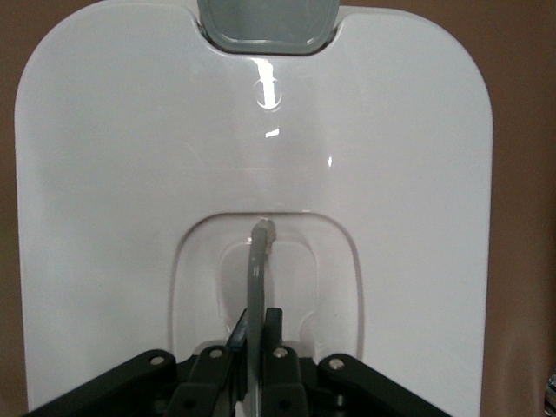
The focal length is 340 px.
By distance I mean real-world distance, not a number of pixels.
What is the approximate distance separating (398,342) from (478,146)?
0.346 feet

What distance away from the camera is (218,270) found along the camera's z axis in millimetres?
163

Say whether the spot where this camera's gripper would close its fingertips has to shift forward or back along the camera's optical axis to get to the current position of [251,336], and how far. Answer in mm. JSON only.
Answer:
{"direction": "back", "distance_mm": 31}

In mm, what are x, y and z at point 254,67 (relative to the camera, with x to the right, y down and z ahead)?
(-12, -66, 152)

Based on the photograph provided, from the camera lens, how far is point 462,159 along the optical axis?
0.165 m

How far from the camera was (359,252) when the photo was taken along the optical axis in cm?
16.3

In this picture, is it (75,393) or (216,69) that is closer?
(75,393)

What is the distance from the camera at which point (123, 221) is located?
15.6cm

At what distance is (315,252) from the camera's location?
16.4 cm

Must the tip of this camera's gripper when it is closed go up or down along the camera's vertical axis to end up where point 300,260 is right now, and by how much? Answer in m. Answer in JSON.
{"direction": "up", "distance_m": 0.039}

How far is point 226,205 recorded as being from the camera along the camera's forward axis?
6.21 inches

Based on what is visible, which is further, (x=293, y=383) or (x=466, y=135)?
(x=466, y=135)

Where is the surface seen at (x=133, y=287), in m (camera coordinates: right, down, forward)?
(-0.070, 0.036, 0.160)

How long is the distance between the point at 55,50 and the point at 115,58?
0.083 feet

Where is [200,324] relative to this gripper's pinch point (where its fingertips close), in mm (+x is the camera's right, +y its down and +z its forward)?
(-29, -7, 2)

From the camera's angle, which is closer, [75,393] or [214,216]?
[75,393]

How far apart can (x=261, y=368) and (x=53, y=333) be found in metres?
0.110

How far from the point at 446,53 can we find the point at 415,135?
4.2cm

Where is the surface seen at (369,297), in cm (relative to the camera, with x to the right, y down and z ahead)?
(4.4, 4.2, 16.5)

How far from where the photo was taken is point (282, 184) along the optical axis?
15.9cm

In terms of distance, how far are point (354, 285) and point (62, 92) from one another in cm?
16.0

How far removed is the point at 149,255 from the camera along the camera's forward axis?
15.9 centimetres

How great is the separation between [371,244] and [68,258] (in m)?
0.144

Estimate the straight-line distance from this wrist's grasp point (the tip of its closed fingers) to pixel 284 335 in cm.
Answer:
1.2

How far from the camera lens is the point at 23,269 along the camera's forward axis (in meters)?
0.155
